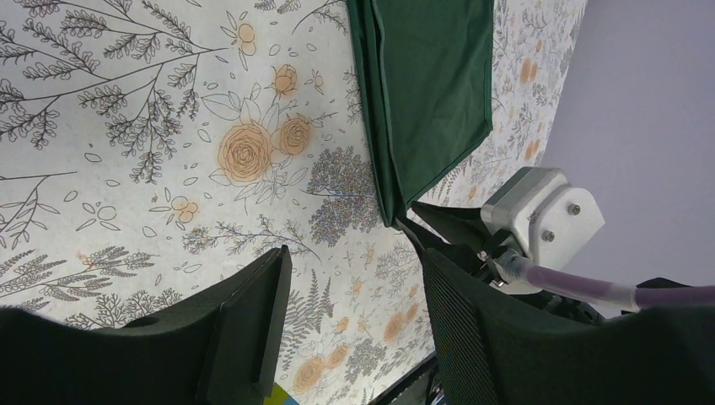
State whether the cloth located at x=423, y=38 appears left or right of the gripper.
[A] left
[B] right
Answer: B
tcp to the cloth located at x=423, y=38 along the approach axis, how far
[A] 143 millimeters
[B] 249 millimeters
Answer: B
